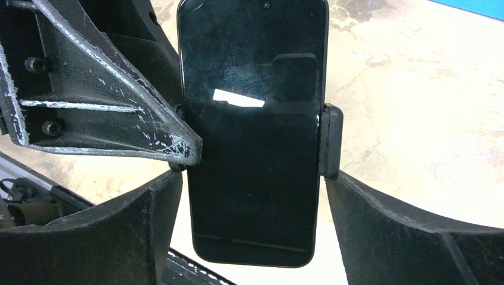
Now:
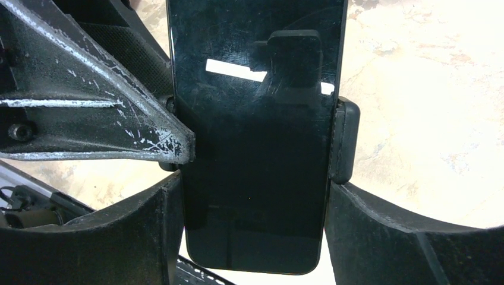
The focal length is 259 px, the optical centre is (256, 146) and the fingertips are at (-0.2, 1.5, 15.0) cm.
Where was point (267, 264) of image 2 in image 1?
[265, 257]
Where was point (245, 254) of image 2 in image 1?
[245, 247]
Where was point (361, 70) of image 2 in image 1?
[353, 80]
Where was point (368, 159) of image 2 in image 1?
[356, 164]
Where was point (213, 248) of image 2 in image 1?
[215, 241]
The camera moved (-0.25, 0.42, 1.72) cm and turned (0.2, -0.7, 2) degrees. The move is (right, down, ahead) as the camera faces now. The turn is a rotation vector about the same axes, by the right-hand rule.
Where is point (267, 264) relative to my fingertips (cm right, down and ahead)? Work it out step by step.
Same point in image 1: (265, 257)
Lens distortion: small
Corrected for the turn = (265, 257) rotated by (-0.2, 0.7, -2) degrees = (272, 258)
Parallax in y = 258 − 264 = -6 px, too small to triangulate
Depth ≈ 13.4 cm
Right of the camera = (x − centre x) × depth ÷ focal length = (267 − 256) × 13.4 ÷ 259 = 0.6 cm
Down from the camera = (y − centre y) × depth ÷ focal length = (264 − 146) × 13.4 ÷ 259 = 6.1 cm
From the fingertips = (right, down, depth) − fingertips = (0.6, 6.1, 13.4) − (-0.2, 1.5, 15.0) = (0.8, 4.6, -1.6) cm
Would closing now pinch that exact spot? maybe
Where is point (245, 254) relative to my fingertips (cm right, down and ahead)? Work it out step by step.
Same point in image 1: (245, 247)
Lens distortion: small
Corrected for the turn = (245, 247) rotated by (-0.2, 0.7, -2) degrees = (252, 248)
Parallax in x = 252 − 245 = 7 px, too small to triangulate
Depth ≈ 13.2 cm
Right of the camera = (x − centre x) × depth ÷ focal length = (245 − 256) × 13.2 ÷ 259 = -0.6 cm
Down from the camera = (y − centre y) × depth ÷ focal length = (254 − 146) × 13.2 ÷ 259 = 5.5 cm
From the fingertips = (right, down, depth) − fingertips = (-0.6, 5.5, 13.2) − (-0.2, 1.5, 15.0) = (-0.4, 4.0, -1.8) cm
Would closing now pinch that exact spot? maybe
